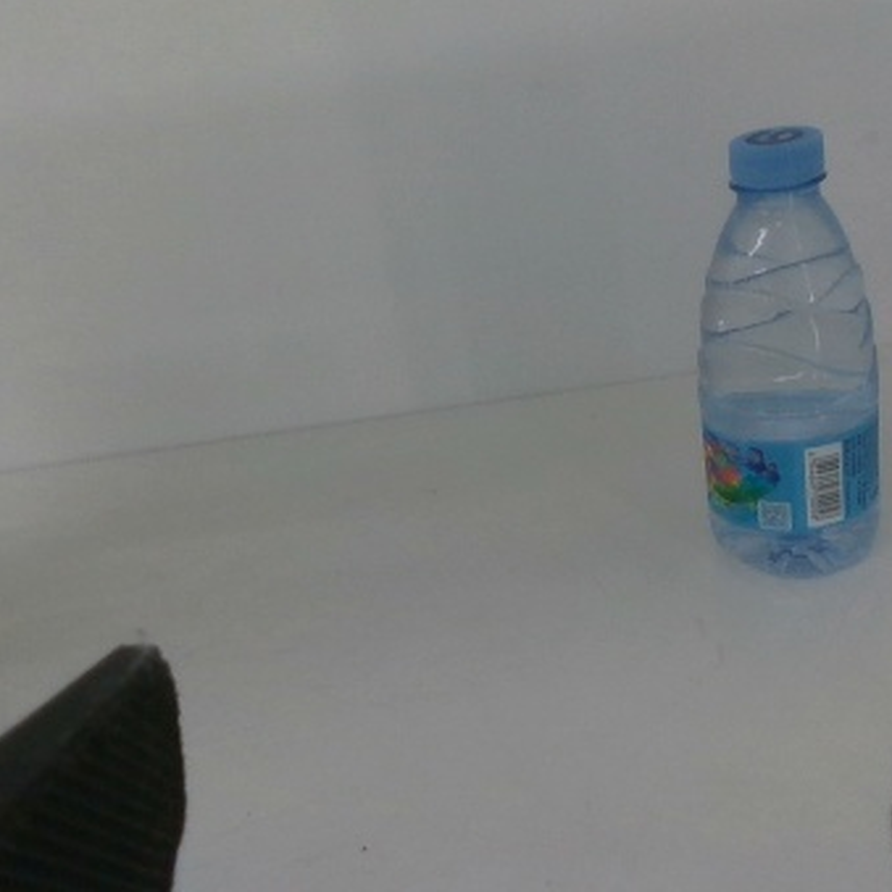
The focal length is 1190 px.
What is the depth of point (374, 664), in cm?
44.5
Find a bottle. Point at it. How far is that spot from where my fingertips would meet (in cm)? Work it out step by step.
Where the fingertips would meet: at (544, 733), depth ~ 11.9 cm
Bottle: at (785, 311), depth ~ 40.7 cm
Ahead = object depth - fingertip depth = 40.7 - 11.9 = 28.8 cm
Right of the fingertips ~ 9.8 cm
Down from the fingertips ~ -6.7 cm
Total distance = sqrt(ahead**2 + right**2 + down**2) = sqrt(28.8**2 + 9.8**2 + (-6.7)**2) = 31.2 cm
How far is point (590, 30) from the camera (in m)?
0.563
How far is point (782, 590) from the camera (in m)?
0.452
